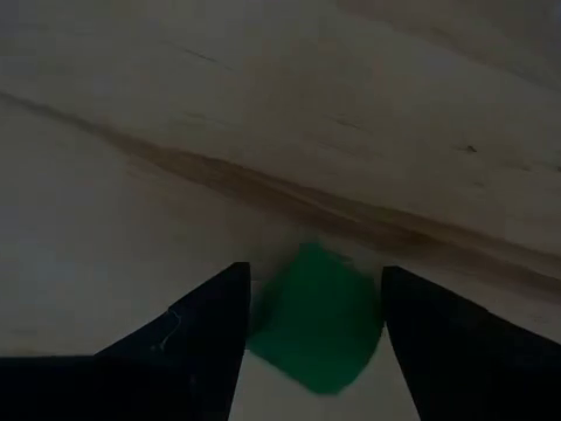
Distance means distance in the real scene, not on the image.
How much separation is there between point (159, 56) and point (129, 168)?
0.104 ft

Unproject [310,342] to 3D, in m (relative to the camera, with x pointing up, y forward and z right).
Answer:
(-0.036, 0.103, 0.008)

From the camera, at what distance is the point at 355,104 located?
98mm

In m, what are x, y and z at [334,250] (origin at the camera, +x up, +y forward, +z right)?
(-0.012, 0.112, 0.016)

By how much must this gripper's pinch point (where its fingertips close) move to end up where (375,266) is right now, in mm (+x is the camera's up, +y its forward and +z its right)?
(3, 4, 17)

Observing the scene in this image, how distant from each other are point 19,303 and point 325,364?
0.335ft

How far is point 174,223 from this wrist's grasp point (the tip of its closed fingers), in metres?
0.045

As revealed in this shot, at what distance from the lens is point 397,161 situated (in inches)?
4.01

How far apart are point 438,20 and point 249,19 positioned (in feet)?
0.148

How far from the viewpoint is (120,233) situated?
11.5cm

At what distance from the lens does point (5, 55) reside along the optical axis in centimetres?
9.9

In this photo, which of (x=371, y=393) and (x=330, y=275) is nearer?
(x=330, y=275)

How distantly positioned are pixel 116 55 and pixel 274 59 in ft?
0.132

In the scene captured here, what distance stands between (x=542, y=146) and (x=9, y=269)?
6.32 inches

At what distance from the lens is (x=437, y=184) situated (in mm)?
103

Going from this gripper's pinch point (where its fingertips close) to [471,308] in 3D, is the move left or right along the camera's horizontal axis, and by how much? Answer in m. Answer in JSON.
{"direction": "right", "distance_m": 0.027}

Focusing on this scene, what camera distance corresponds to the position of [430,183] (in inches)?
4.06

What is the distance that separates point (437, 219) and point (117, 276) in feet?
0.322

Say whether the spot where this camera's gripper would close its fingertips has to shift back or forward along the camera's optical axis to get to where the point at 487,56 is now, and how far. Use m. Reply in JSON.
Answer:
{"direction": "back", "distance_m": 0.017}

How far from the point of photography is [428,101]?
96mm

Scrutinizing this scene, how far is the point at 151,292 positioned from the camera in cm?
12.1

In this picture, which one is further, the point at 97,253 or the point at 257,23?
the point at 97,253

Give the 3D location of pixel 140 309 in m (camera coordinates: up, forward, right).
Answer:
(-0.032, 0.123, -0.045)

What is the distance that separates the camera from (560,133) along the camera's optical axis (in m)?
0.097

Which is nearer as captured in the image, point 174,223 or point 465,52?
point 465,52
